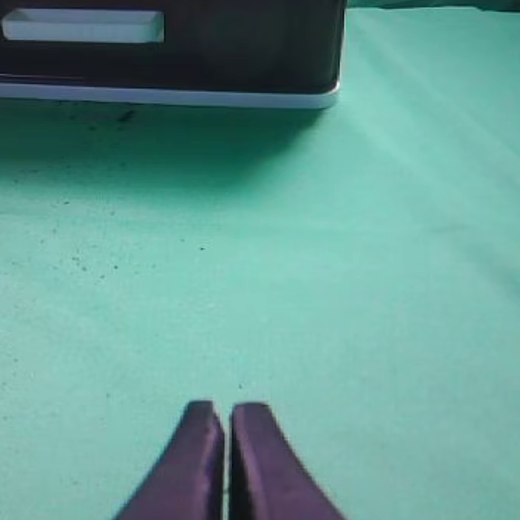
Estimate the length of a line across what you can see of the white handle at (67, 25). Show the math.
Actual size ≈ 10.1 cm
Edge pixels: (2, 24), (163, 27)
Size in pixels = sqrt((163 - 2)^2 + (27 - 24)^2) = 161 px
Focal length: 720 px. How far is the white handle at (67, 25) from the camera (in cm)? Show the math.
Depth = focal length * actual size / size in pixels = 720 * 10.1 / 161 = 45.2 cm
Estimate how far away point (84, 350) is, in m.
0.33
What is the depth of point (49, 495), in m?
0.27
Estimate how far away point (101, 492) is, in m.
0.27
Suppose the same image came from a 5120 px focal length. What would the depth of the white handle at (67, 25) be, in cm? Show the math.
Depth = focal length * actual size / size in pixels = 5120 * 10.1 / 161 = 321.2 cm
